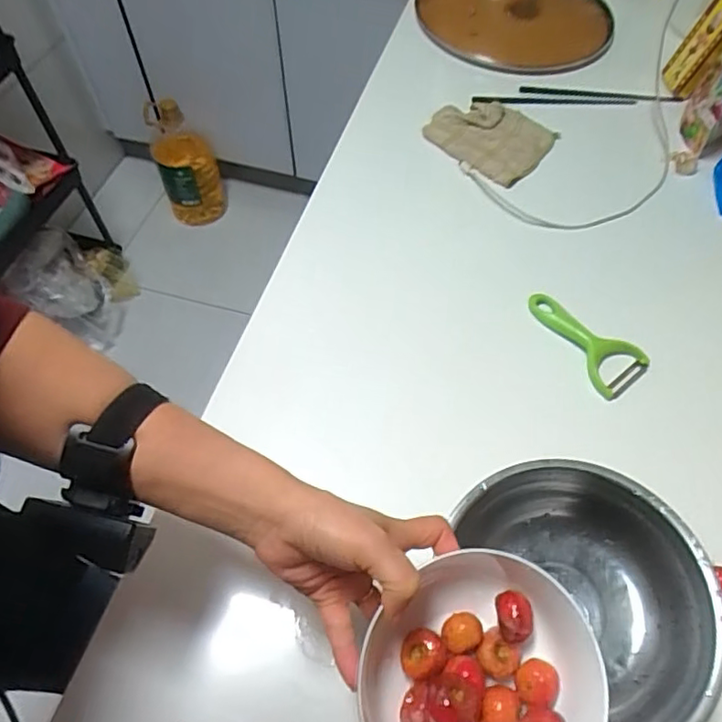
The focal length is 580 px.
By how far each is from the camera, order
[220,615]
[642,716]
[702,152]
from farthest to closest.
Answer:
1. [702,152]
2. [220,615]
3. [642,716]

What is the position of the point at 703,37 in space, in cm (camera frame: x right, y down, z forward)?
(46.7, -44.1, 75.7)

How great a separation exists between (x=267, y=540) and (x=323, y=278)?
0.85m

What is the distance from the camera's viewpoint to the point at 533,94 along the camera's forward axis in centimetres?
81.6

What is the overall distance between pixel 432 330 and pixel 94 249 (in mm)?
984

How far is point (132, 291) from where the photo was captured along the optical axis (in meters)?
1.57

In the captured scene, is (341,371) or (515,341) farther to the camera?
(341,371)

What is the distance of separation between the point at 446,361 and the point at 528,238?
1.093 ft

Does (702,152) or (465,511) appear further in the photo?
(702,152)

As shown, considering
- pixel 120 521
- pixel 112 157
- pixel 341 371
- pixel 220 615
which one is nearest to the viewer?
pixel 120 521

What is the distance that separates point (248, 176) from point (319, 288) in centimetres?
77.0

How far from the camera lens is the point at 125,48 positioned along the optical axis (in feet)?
4.86

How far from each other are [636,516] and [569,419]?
56.3 cm

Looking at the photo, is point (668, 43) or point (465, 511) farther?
point (668, 43)

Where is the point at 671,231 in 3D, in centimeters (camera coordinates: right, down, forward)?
(39.5, -16.5, 71.0)

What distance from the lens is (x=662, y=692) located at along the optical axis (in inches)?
15.54

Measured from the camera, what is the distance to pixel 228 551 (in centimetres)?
49.6

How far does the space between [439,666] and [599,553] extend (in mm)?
196

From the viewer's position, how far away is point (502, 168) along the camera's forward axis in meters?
0.71

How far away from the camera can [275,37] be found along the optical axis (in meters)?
1.31

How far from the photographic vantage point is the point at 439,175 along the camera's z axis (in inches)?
30.33

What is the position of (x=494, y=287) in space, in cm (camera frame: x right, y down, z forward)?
(20.6, -11.3, 87.2)

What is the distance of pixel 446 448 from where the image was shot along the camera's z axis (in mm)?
1122
